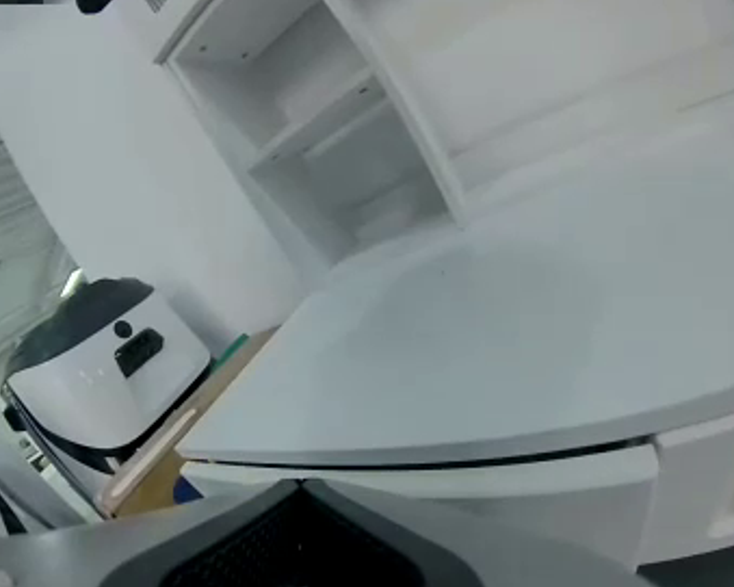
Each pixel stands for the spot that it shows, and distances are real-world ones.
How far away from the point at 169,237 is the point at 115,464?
0.70 meters

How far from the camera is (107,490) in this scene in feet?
1.38

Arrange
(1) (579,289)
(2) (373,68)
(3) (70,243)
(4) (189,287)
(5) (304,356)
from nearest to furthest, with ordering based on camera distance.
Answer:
(1) (579,289) < (5) (304,356) < (2) (373,68) < (4) (189,287) < (3) (70,243)

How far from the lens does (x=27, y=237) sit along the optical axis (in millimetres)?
2454

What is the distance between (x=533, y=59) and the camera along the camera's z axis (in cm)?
49.6

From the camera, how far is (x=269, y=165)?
0.55 m

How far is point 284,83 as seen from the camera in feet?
2.08

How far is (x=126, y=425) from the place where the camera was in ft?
2.10

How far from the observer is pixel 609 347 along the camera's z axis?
0.499 feet

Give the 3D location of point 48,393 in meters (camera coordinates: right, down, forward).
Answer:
(-0.784, 0.236, 0.561)

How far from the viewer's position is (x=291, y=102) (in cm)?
65.4

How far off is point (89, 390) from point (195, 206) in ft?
1.89

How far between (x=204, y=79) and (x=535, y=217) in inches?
22.17

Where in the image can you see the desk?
[637,321]

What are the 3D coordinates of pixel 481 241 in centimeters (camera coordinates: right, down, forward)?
(13.2, -6.0, 37.5)

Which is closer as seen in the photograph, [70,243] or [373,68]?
[373,68]

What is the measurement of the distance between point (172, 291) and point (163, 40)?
852 mm

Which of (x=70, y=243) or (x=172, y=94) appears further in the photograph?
(x=70, y=243)
